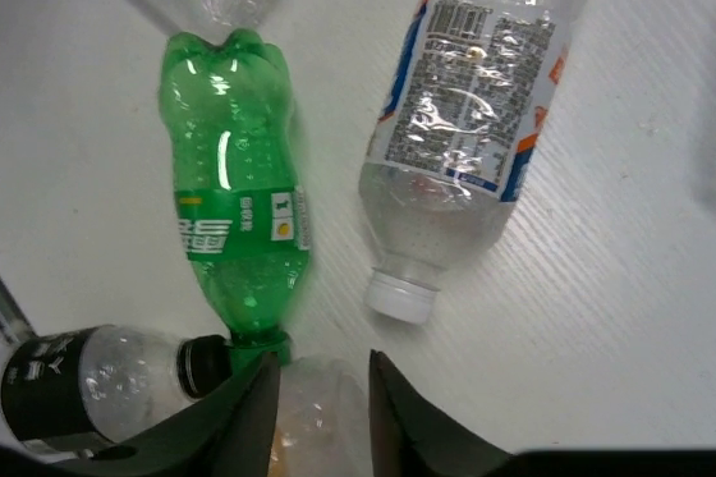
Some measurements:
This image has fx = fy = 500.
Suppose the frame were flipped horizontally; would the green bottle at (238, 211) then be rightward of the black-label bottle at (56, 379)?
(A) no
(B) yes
(A)
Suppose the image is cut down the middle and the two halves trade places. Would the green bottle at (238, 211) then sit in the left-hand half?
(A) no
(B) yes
(A)
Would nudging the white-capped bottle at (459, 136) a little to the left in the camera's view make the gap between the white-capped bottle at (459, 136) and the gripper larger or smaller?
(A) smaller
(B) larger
(A)
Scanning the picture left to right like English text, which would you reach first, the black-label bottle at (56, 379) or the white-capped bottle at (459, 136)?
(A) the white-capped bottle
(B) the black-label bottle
(B)
